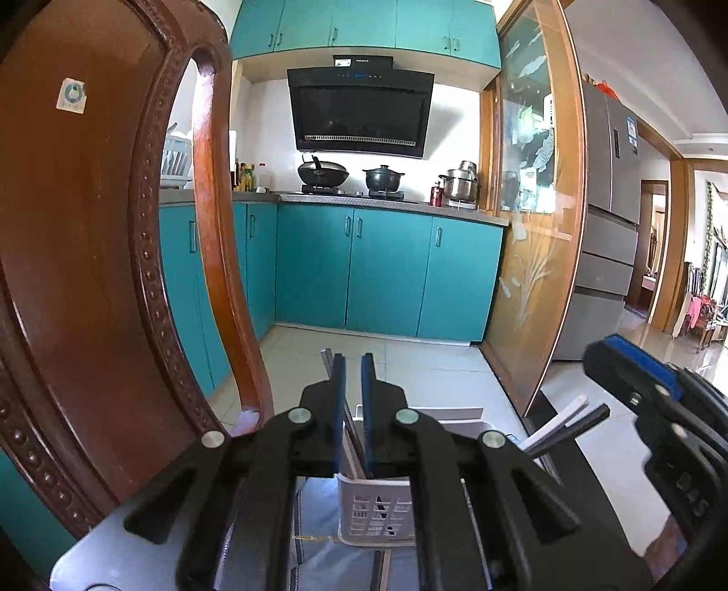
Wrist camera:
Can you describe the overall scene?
A black gripper is in the foreground near a light plastic basket, with a carved wooden chair back on the left. Behind them is a kitchen with teal cupboards, a black range hood and pots on the counter. On the right are a glass-paneled door, a gray refrigerator and a view into other rooms.
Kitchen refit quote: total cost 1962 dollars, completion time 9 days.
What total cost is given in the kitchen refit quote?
1962 dollars
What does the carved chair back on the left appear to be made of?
It appears to be made of polished, reddish-brown wood.
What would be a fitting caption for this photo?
A gripper reaches toward a plastic basket in front of a kitchen with teal cabinets.
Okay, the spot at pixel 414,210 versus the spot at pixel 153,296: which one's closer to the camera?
the spot at pixel 153,296
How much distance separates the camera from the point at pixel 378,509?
185 millimeters
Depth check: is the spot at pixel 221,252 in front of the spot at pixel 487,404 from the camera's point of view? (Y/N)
Y
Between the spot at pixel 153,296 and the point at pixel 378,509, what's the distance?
242 millimeters
